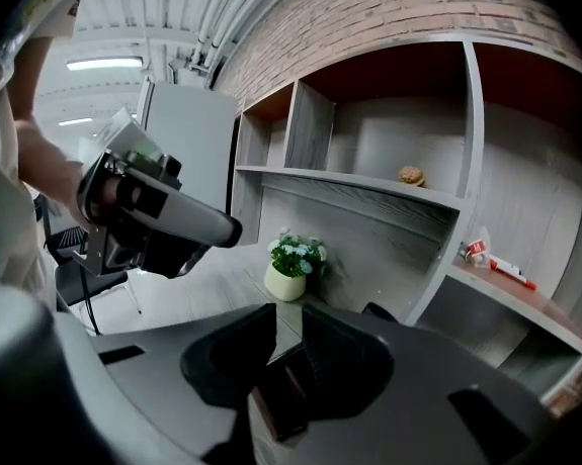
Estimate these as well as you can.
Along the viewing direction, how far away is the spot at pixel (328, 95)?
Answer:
Approx. 289 mm.
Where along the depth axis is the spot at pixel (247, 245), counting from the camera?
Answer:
Approx. 682 mm.
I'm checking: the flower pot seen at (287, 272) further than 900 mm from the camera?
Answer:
No.
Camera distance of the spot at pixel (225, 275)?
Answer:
Approx. 460 mm.
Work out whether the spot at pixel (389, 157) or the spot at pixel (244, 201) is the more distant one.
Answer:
The spot at pixel (244, 201).
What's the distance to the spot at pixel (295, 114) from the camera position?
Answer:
Approx. 273 mm.
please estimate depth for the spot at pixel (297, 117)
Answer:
Approx. 278 mm.
